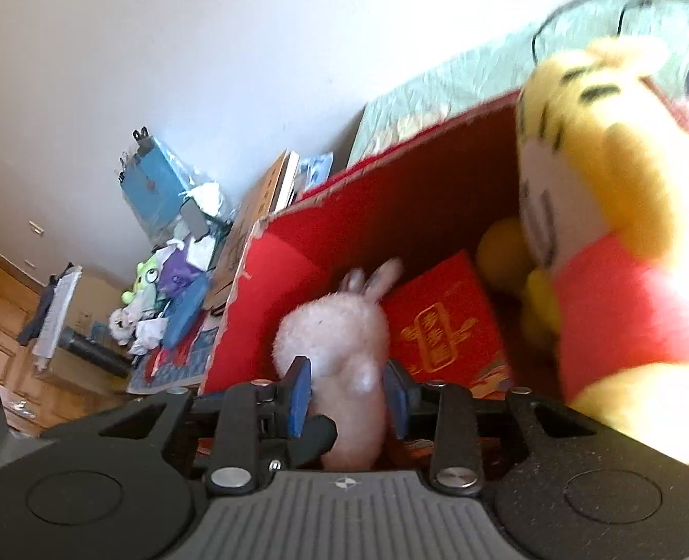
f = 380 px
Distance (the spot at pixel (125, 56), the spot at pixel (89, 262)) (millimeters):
1110
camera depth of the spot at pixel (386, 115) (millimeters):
563
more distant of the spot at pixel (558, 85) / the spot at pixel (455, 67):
spot at pixel (455, 67)
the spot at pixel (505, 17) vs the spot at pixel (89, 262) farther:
spot at pixel (89, 262)
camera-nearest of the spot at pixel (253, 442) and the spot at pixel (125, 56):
spot at pixel (253, 442)
